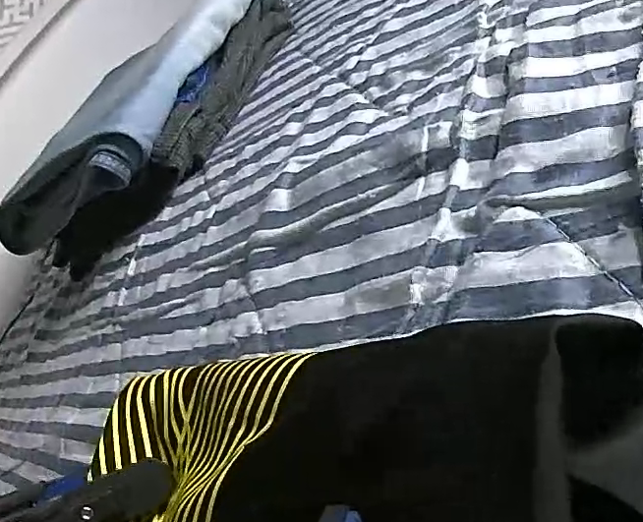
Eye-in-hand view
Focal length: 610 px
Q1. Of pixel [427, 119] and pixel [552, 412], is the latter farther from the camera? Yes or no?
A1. no

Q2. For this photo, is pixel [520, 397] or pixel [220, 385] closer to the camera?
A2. pixel [520, 397]

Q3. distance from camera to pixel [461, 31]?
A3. 28.3 centimeters

